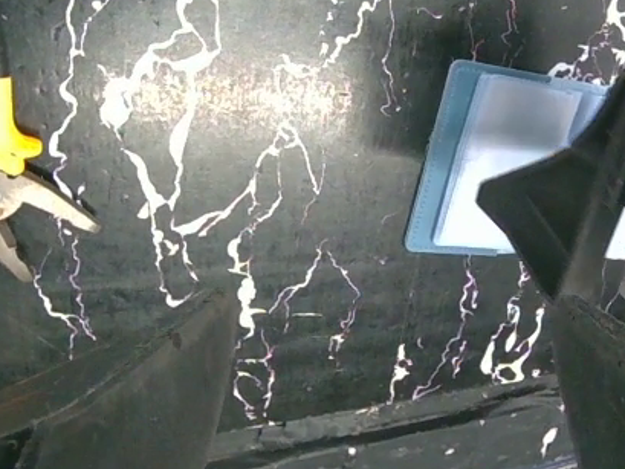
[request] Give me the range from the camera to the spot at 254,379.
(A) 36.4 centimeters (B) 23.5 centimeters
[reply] A
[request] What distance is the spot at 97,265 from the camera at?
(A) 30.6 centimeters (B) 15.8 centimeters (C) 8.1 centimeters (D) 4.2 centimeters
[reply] A
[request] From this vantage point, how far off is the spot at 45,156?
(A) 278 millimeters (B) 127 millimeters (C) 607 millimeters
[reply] A
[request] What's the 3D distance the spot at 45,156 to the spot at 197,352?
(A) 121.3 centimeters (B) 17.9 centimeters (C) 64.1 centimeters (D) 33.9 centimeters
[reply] B
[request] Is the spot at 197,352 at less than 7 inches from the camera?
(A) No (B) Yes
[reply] B
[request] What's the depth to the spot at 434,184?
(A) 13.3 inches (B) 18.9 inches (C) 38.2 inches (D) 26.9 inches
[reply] A
